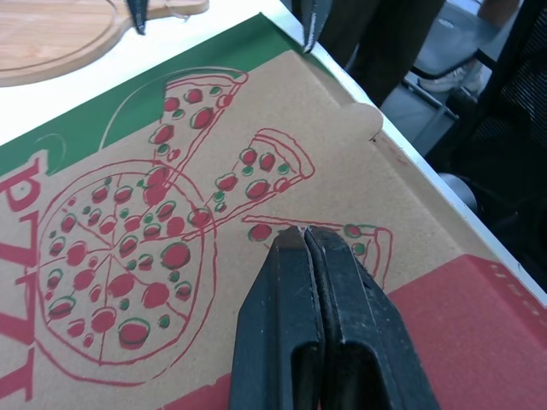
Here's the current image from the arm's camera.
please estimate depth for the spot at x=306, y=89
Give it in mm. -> 142
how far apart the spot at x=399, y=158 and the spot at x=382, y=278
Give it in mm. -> 42
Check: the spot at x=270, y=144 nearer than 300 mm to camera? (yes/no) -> Yes
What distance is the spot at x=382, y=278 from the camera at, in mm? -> 93
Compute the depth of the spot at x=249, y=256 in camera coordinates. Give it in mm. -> 110
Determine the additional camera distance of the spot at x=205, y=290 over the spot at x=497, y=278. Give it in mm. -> 22
